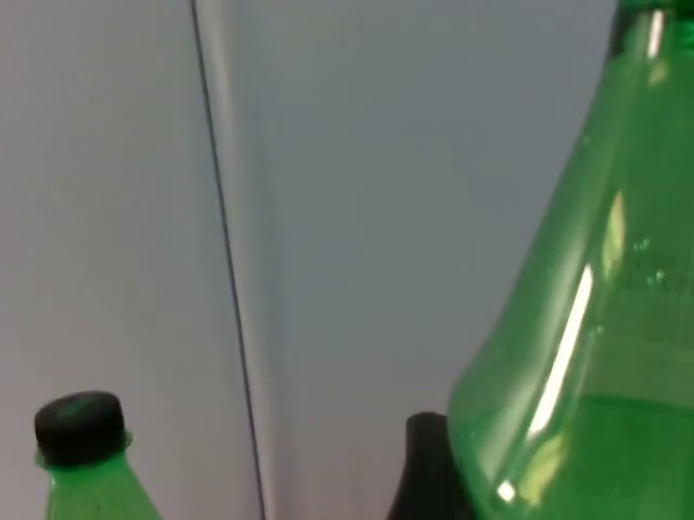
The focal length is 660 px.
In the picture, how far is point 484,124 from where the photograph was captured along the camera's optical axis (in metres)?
0.359

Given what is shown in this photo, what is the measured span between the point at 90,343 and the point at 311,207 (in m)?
0.194

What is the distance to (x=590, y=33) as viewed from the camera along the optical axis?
1.088 feet

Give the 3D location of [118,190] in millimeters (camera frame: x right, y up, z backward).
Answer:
(-145, 57, -426)

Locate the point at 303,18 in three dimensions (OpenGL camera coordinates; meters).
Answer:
(-0.023, 0.143, -0.365)

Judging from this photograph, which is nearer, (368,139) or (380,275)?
(368,139)

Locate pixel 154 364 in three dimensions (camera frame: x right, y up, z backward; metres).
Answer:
(-0.132, -0.059, -0.459)

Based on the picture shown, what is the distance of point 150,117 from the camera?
1.334ft

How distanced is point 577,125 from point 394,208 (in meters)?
0.108

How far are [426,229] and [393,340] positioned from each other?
0.250 ft

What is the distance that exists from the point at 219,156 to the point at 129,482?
0.735ft

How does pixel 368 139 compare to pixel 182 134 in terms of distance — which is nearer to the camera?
pixel 368 139

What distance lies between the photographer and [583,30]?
0.332 meters

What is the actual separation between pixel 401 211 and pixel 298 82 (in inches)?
3.71

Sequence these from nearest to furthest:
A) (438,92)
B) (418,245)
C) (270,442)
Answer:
(438,92), (418,245), (270,442)

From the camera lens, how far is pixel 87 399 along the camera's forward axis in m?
0.231

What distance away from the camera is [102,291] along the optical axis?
17.74 inches

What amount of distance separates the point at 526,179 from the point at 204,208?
0.195 meters

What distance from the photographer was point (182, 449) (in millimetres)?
477

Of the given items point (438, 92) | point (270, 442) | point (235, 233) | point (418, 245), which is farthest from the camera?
point (270, 442)

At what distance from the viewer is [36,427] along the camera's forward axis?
8.69 inches

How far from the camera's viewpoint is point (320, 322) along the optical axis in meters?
0.423

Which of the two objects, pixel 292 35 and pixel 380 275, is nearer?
pixel 292 35
